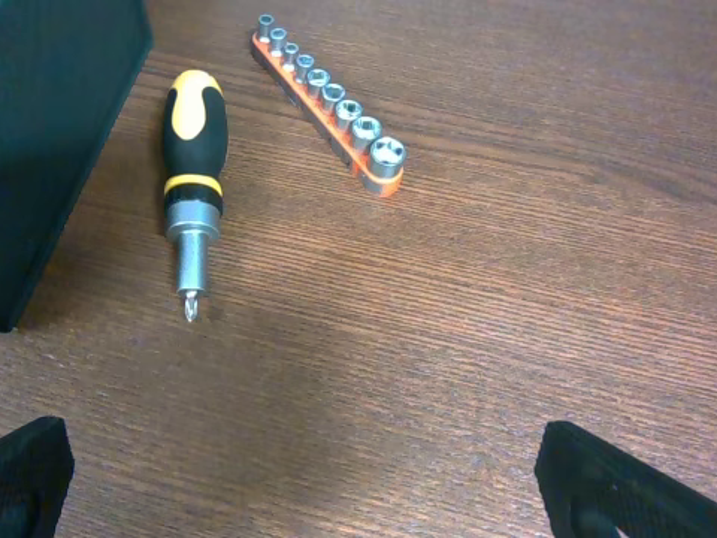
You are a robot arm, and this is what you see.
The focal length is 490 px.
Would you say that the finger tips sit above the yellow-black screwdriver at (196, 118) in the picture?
No.
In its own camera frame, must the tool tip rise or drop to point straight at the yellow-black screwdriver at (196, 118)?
Up, in its own frame.
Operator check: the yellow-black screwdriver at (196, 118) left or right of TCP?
Should be left.
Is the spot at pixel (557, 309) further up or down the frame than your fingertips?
The spot at pixel (557, 309) is further up in the frame.
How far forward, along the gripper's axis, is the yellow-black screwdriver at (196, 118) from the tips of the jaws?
Around 14 cm forward.
